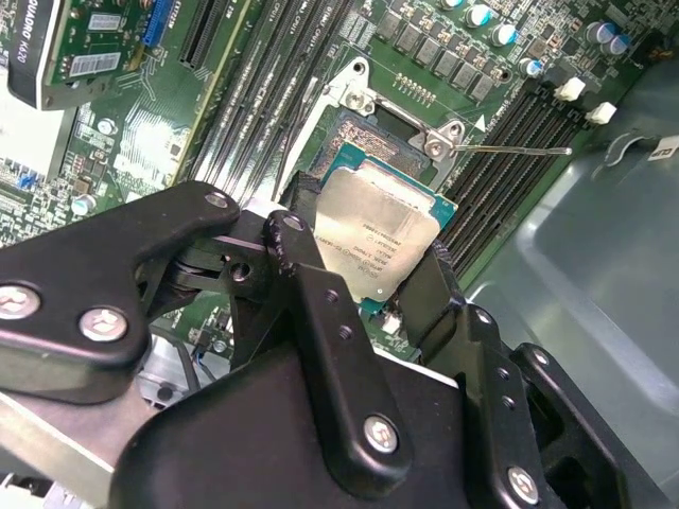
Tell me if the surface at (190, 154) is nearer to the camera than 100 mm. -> nope
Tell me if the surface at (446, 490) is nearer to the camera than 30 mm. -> nope
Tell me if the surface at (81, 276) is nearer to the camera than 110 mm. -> yep
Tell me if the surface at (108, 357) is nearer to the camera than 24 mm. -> nope
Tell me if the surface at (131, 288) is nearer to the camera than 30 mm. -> nope
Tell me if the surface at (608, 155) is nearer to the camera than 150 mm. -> nope
